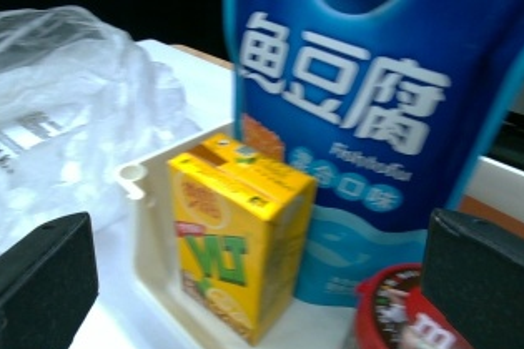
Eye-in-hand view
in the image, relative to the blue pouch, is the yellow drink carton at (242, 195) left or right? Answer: left
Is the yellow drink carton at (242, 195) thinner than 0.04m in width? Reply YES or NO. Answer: NO
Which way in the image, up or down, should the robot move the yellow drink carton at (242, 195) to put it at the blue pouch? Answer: up
